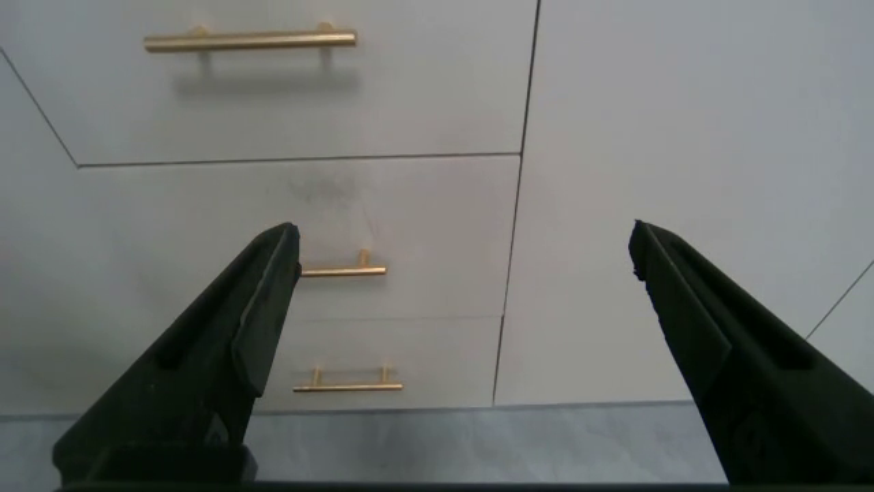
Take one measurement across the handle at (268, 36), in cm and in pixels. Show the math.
Actual size ≈ 13.5 cm
Endpoints: (143, 41), (356, 33)
Size in pixels = sqrt((356 - 143)^2 + (41 - 33)^2) = 213 px
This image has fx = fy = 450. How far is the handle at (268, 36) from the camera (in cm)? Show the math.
Distance from the camera = focal length * actual size / size in pixels = 450 * 13.5 / 213 = 28.5 cm
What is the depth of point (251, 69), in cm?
31.9
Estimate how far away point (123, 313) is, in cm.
53.6
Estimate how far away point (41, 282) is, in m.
0.497
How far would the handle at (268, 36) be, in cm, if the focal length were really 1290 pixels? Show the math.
Distance from the camera = focal length * actual size / size in pixels = 1290 * 13.5 / 213 = 81.8 cm
